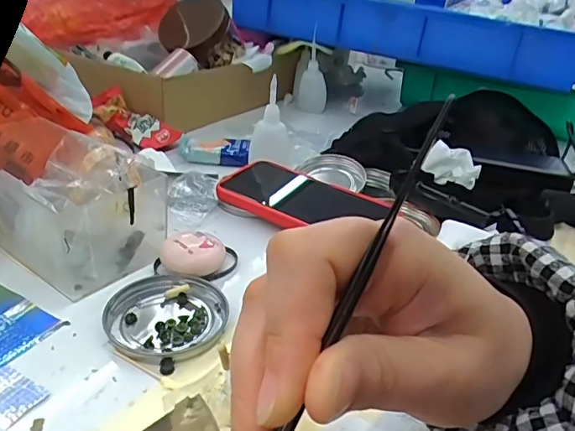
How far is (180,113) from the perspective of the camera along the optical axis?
0.66m

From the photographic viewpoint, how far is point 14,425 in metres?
0.25

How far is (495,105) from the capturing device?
59.6cm

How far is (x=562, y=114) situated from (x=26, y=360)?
72.1 centimetres

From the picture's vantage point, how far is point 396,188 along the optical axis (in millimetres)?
511

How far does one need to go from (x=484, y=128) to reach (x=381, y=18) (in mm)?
191

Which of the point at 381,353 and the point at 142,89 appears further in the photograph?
the point at 142,89

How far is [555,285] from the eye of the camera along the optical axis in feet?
0.63

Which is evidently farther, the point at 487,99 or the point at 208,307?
the point at 487,99

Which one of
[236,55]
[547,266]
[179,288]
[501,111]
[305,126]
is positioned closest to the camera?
[547,266]

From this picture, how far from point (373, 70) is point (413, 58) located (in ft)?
1.48

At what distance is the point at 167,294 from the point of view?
346 millimetres

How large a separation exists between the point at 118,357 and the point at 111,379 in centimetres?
1.6

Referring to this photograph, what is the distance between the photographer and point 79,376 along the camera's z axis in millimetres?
279

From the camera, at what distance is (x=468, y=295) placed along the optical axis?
14.8 centimetres

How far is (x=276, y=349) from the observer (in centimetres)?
12.0

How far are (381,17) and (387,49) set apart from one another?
10.4 cm

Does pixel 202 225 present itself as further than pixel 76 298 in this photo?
Yes

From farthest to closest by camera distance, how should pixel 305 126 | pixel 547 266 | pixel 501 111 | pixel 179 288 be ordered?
pixel 305 126
pixel 501 111
pixel 179 288
pixel 547 266

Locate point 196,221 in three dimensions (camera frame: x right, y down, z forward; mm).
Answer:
(-83, 6, 438)

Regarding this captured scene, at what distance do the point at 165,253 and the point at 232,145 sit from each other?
225mm

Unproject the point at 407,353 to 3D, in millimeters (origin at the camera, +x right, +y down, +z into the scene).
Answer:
(34, 39, 136)

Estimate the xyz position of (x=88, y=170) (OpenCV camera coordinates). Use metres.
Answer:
(-0.161, -0.036, 0.389)
